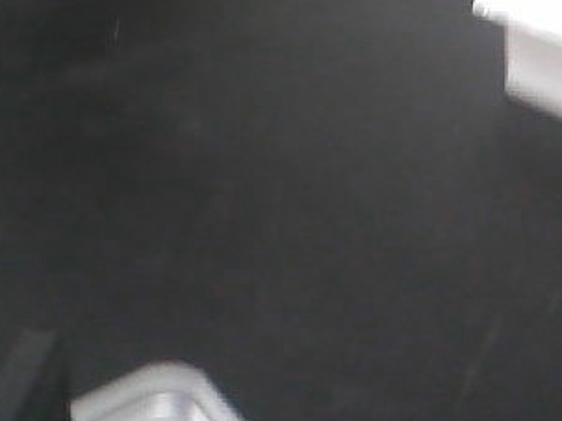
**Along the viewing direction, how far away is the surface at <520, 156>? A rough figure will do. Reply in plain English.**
The surface at <520, 156> lies at roughly 0.49 metres from the camera.

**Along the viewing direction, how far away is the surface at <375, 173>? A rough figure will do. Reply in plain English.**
The depth of the surface at <375, 173> is 0.48 metres.

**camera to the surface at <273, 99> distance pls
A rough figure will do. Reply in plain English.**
From the viewpoint of this photo, the surface at <273, 99> is 0.55 metres away.

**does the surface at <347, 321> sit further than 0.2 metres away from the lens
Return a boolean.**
True

